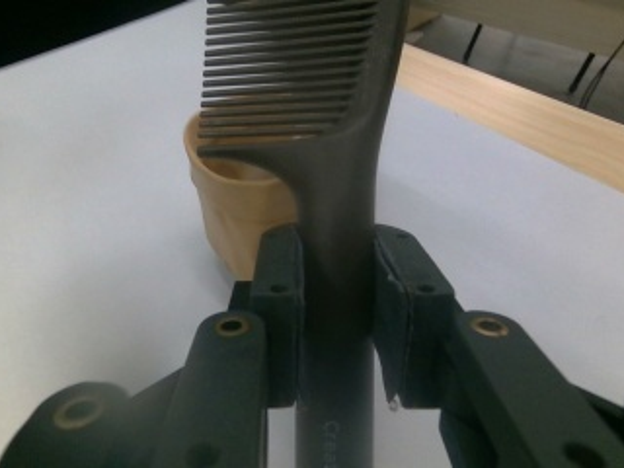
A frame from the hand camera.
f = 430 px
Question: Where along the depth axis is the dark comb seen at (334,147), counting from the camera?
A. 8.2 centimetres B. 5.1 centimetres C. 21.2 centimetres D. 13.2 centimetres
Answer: A

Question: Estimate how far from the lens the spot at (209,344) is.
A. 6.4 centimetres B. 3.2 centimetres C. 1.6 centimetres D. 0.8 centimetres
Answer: A

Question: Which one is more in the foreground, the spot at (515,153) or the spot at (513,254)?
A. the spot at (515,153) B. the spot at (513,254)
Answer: B

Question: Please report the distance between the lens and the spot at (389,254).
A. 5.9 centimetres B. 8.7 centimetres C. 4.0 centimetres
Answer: B

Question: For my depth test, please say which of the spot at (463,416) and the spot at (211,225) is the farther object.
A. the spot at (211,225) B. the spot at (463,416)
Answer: A

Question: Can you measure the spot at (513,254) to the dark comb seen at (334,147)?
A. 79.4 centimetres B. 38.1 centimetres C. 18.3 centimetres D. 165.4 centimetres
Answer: C

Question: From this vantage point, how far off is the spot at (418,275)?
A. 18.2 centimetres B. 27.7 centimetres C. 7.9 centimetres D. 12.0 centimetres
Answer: C

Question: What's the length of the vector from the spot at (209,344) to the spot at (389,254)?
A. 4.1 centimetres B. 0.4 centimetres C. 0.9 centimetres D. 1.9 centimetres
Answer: A

